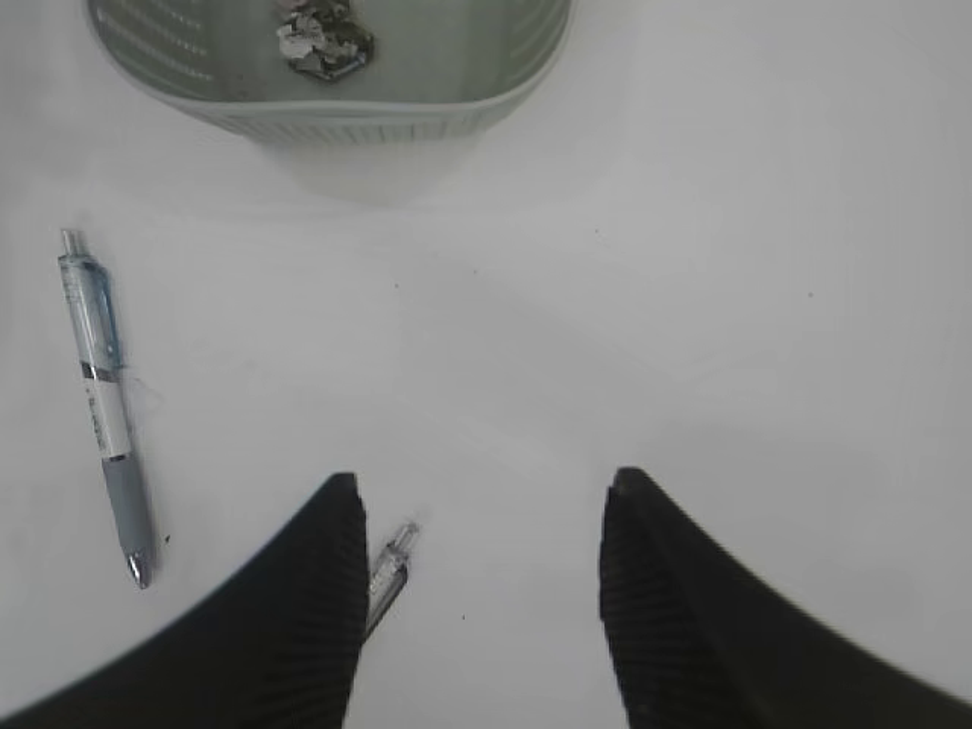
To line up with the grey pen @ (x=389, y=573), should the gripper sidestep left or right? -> left
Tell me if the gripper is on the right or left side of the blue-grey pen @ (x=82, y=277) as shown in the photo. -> right
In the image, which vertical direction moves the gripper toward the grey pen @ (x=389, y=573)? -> down
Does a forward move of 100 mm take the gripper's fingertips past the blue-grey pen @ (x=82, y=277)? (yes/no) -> no
